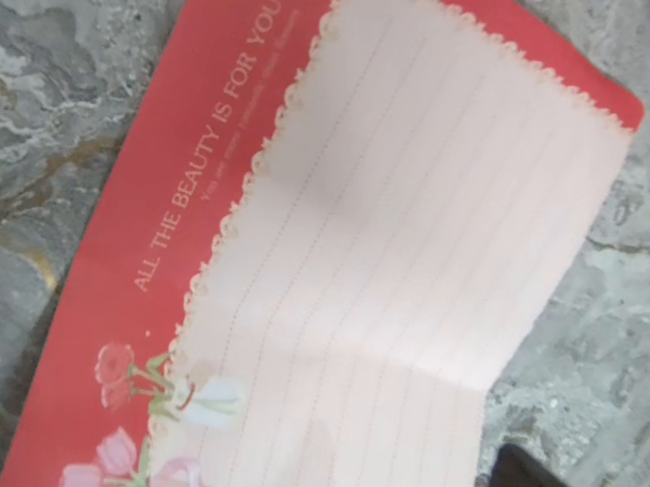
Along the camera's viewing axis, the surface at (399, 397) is 16.4 centimeters out.
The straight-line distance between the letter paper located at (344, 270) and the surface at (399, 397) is 4.2 centimeters.
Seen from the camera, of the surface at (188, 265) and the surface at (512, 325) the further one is the surface at (512, 325).
